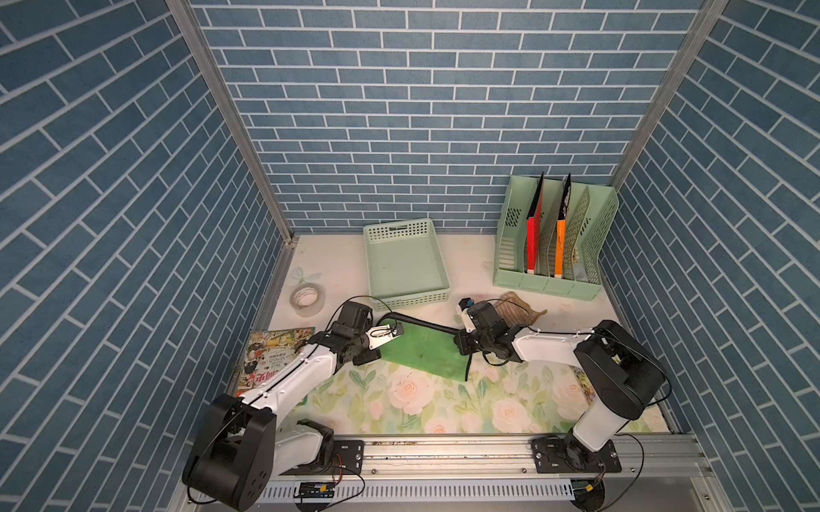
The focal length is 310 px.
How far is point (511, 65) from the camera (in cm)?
81.0
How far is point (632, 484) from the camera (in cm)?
69.8
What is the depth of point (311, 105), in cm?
88.8
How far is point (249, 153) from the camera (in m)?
0.973
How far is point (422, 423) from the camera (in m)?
0.802
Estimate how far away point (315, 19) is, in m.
0.739
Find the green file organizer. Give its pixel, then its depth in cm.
(557, 231), 86.4 cm
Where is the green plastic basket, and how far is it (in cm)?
(405, 268), 112.7 cm
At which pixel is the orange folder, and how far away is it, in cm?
(562, 221), 84.9 cm
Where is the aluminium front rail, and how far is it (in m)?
(495, 474), 0.735 m
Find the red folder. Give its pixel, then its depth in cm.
(532, 225), 88.0 cm
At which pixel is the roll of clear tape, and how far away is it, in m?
(308, 300), 1.030 m
